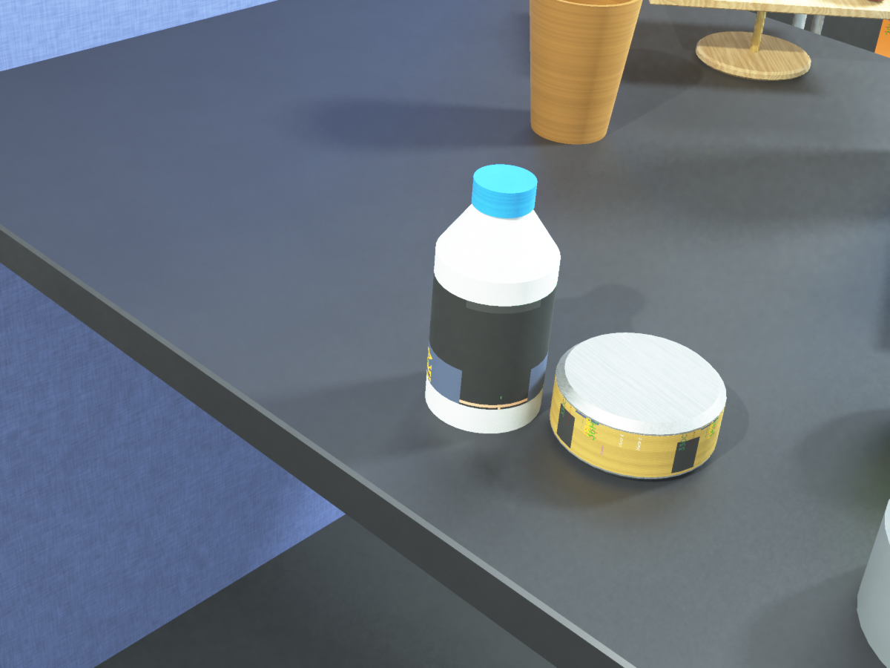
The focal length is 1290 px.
I'm trying to figure out if the spot at column 8, row 571 or the spot at column 489, row 316 is closer to the camera. Which?
Answer:
the spot at column 489, row 316
If you measured straight from the can @ column 637, row 405 to the bottle @ column 492, row 307 with a ruler, what would you get in centimeters?
Answer:
8 centimetres
Next, the distance between the spot at column 565, row 321 and the spot at column 8, row 571. Give it in centimeters.
Answer:
72 centimetres
Please report the distance between the lens and the can @ column 637, row 405. Give it in centimeters.
Answer:
62 centimetres
i need the depth for the bottle @ column 492, row 307
Give it in centimeters.
Answer:
61 centimetres
Find the depth of the spot at column 565, row 321. Give it in centimeters.
Answer:
74 centimetres
what depth is the spot at column 234, row 590 at
Give it in centimeters.
Answer:
148 centimetres
